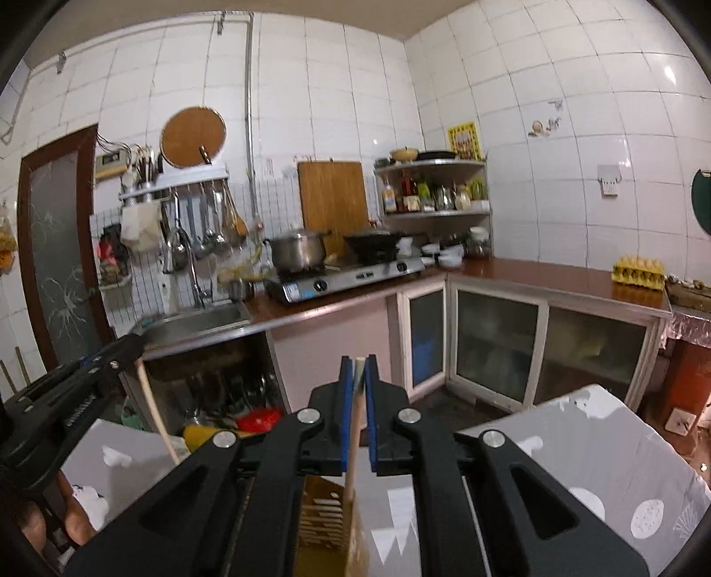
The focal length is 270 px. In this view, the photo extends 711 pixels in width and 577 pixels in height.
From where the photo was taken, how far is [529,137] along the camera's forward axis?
120.0 centimetres

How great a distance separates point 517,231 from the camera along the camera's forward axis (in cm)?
147.6

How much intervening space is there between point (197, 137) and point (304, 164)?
2.124 feet

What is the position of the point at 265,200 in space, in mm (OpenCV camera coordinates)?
(-493, -493, 1378)

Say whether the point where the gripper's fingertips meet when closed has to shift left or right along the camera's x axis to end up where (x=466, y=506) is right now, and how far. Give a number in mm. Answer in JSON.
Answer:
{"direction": "right", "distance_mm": 23}

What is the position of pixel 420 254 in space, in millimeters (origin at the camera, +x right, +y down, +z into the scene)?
(435, -255, 1828)

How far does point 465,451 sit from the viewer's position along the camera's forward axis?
0.067 metres

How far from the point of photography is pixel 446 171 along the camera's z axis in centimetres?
162.4

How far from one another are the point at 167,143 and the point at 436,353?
183.9 cm

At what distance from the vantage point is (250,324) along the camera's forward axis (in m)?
0.879

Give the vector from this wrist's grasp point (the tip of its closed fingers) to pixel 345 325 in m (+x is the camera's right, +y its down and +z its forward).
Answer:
(-0.048, 0.103, 1.001)

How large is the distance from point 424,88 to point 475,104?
534 mm

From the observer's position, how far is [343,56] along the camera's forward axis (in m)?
1.440

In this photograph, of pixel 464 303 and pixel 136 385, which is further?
pixel 464 303

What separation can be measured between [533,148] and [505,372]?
1.289m

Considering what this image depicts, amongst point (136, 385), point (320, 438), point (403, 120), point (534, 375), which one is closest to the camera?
point (320, 438)

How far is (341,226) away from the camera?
1.620 metres

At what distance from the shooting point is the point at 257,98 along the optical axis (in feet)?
4.028

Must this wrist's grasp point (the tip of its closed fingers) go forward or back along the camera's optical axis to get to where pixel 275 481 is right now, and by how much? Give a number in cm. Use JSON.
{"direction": "back", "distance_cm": 8.0}

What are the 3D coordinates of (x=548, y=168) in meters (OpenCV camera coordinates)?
(1.106, -0.709, 1.172)

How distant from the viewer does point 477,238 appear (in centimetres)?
160.9

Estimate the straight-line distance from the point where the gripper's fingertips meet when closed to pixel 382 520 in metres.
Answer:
0.223

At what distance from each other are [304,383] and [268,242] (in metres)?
0.638

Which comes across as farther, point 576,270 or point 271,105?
point 271,105

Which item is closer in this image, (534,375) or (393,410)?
(393,410)

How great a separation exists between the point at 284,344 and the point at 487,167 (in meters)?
1.617

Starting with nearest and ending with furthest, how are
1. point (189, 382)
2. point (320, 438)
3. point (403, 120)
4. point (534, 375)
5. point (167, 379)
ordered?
point (320, 438) < point (167, 379) < point (534, 375) < point (189, 382) < point (403, 120)
